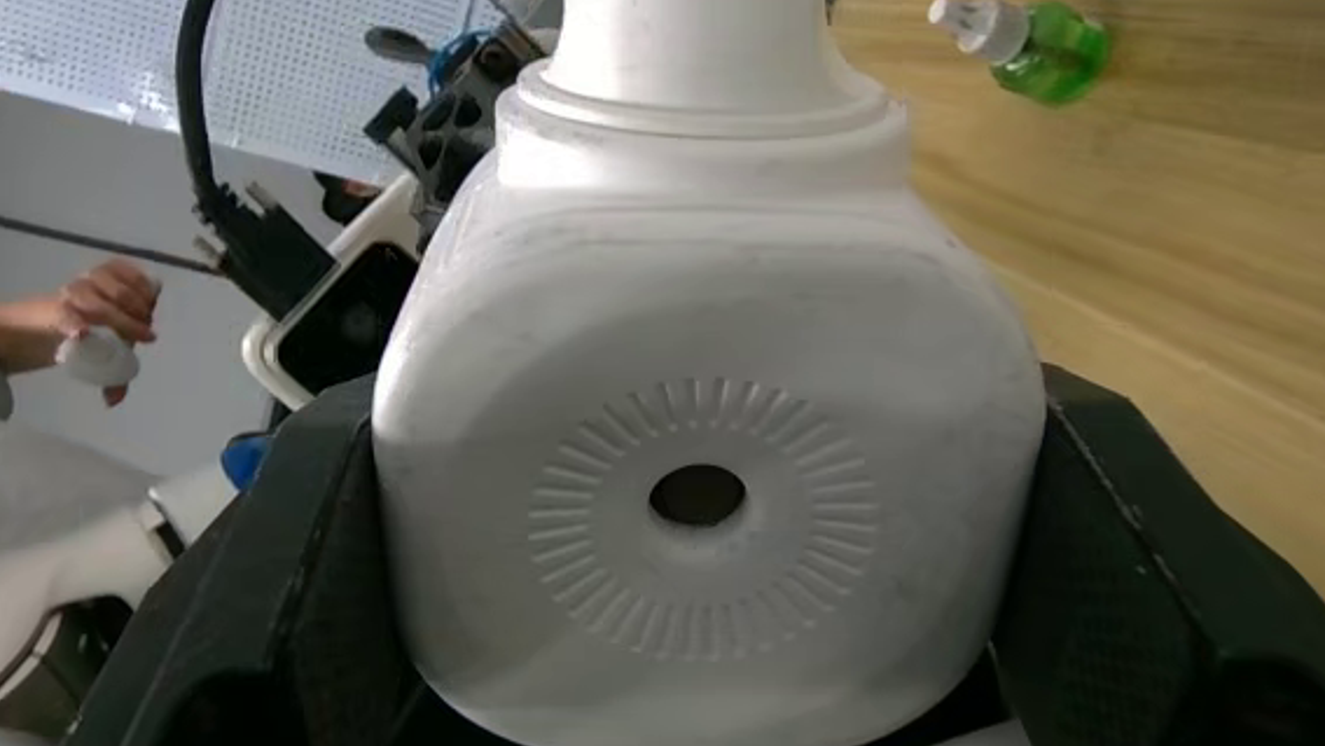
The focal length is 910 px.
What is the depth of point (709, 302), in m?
0.07
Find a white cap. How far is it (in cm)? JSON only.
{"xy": [989, 29], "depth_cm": 41.7}
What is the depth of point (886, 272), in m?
0.07
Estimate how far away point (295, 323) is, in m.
0.24
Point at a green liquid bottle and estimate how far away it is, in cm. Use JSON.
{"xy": [1048, 52], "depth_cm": 41.9}
